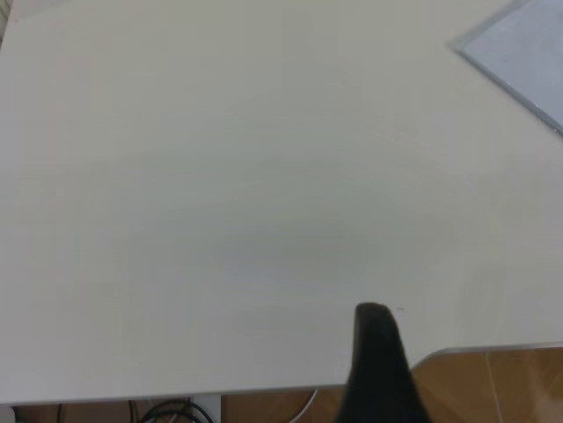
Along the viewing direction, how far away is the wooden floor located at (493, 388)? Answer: I'd say 1223 mm.
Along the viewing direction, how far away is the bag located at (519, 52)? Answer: I'd say 586 mm.
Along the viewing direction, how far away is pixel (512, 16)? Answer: I'd say 609 mm.
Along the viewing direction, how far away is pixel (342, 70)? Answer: I'd say 589 mm.
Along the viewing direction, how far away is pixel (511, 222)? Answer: I'd say 504 mm.
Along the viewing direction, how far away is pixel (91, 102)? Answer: I'd say 582 mm.
